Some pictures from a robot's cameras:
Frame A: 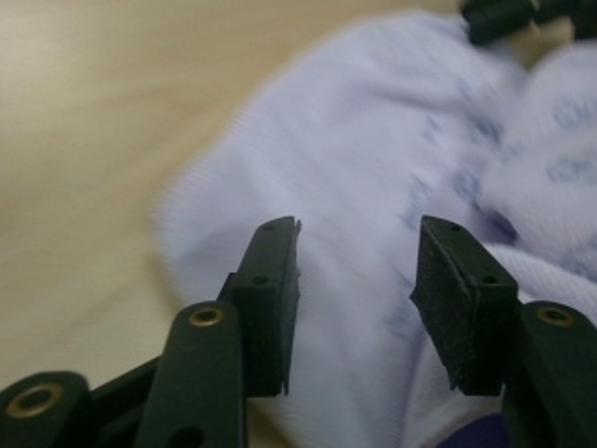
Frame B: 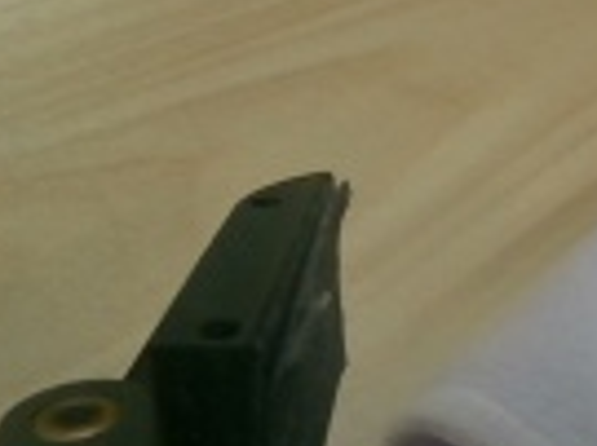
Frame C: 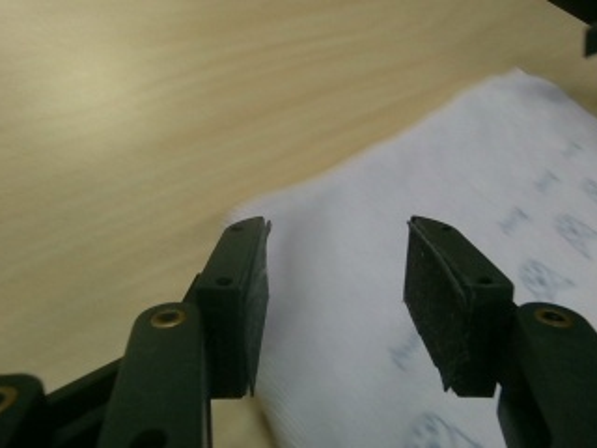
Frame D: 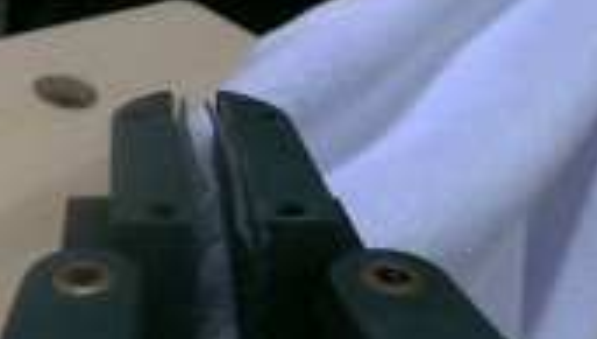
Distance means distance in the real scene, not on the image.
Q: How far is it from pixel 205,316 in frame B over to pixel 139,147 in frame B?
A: 9.1 cm.
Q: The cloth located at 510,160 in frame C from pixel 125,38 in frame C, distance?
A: 25.6 cm.
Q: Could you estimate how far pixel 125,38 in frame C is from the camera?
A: 24.5 cm.
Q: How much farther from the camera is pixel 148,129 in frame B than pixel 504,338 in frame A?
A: 9.6 cm.
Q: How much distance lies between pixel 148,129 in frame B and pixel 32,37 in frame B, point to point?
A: 2.8 cm.
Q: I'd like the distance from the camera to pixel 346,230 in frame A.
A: 15.3 cm.
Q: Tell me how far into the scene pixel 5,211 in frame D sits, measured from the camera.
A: 42.0 cm.
